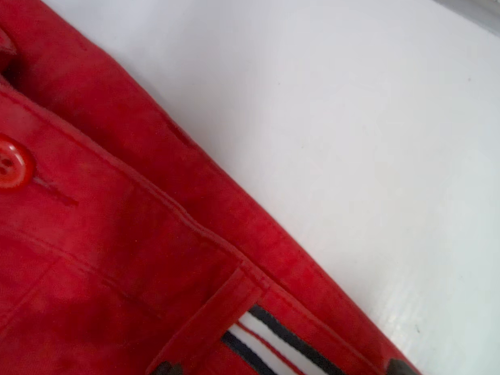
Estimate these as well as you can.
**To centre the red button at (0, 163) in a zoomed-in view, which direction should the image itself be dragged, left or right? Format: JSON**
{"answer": "right"}

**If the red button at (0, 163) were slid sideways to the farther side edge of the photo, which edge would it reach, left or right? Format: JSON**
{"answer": "right"}

